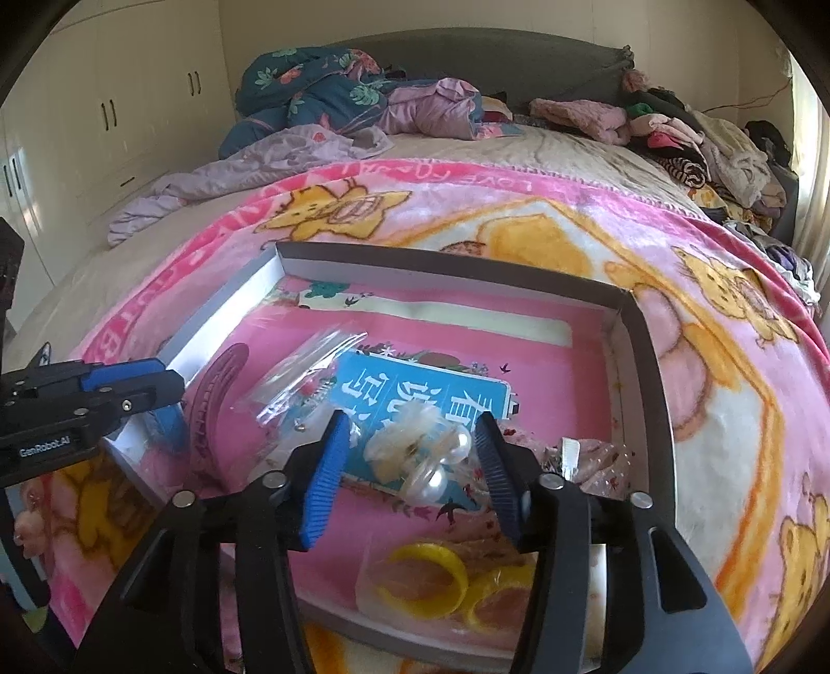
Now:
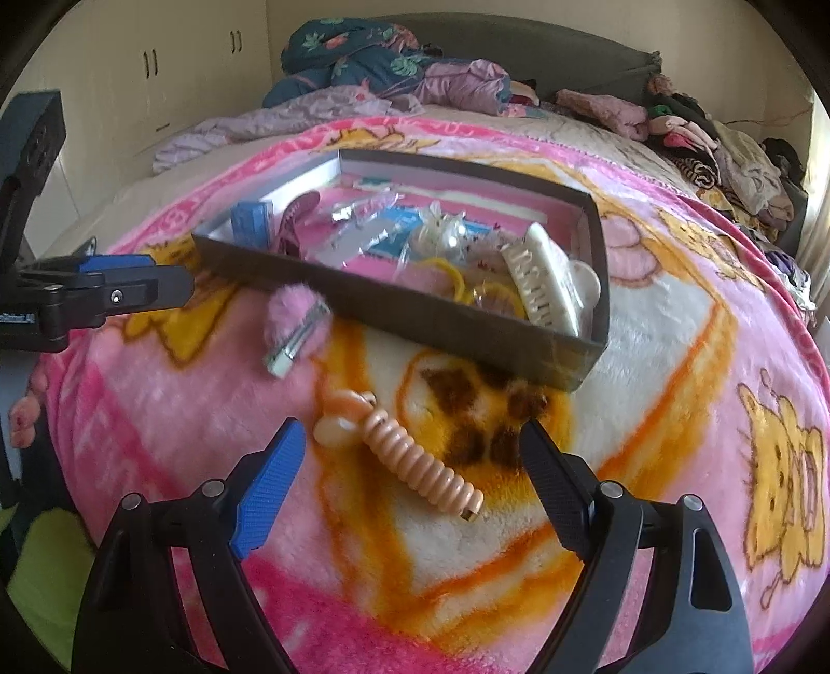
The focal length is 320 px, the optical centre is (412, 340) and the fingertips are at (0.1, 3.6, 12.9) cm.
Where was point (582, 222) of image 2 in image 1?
[619, 333]
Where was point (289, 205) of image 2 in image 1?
[207, 372]
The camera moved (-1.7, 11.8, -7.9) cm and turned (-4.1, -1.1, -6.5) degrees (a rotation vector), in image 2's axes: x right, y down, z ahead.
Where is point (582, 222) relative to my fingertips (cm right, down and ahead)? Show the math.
Same point in image 1: (619, 333)
Lens distortion: too large to triangulate
Estimated depth ≈ 26.3 cm
Right of the camera ≈ 16.6 cm
Down from the camera ≈ -11.6 cm
Offset = (right, down, depth) - fingertips = (16.6, -11.6, 26.3) - (0.1, 3.6, 12.9) = (16.5, -15.2, 13.4) cm
Between the fingers? no
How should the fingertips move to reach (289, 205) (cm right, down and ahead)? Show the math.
Same point in image 1: (207, 372)
Lens distortion: too large to triangulate
Estimated depth ≈ 24.9 cm
Right of the camera ≈ -10.9 cm
Down from the camera ≈ -12.0 cm
Offset = (right, down, depth) - fingertips = (-10.9, -12.0, 24.9) - (0.1, 3.6, 12.9) = (-11.0, -15.6, 12.0) cm
Between the fingers? no
